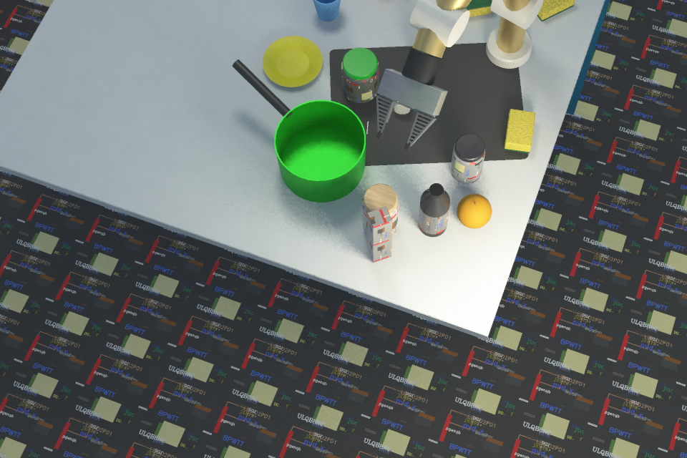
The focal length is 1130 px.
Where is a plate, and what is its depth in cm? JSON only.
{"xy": [292, 61], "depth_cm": 266.9}
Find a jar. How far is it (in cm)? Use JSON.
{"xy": [360, 75], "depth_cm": 251.7}
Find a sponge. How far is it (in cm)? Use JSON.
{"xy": [519, 131], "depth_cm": 254.1}
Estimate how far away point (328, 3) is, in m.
2.729
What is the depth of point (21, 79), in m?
2.675
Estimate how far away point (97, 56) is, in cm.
269.5
